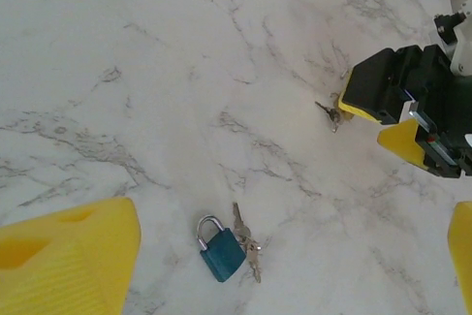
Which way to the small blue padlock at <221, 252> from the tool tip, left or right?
From what I can see, left.
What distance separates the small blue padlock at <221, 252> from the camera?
Roughly 24.5 cm from the viewpoint.
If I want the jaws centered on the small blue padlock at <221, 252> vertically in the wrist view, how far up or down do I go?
Roughly 13.3 cm down.
